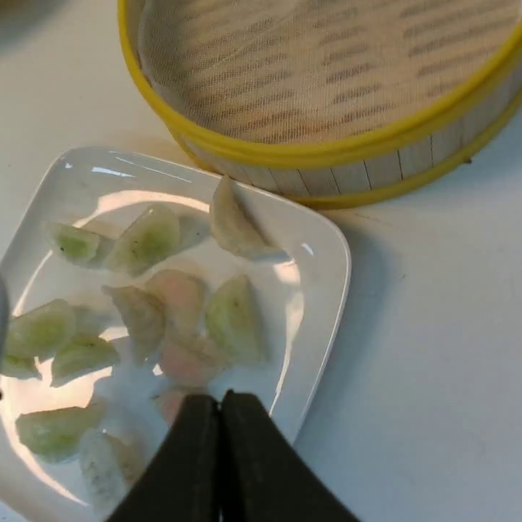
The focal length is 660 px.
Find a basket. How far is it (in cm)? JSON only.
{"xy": [336, 80], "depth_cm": 40.5}
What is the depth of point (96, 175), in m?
0.459
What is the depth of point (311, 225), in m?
0.387
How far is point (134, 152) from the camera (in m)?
0.443
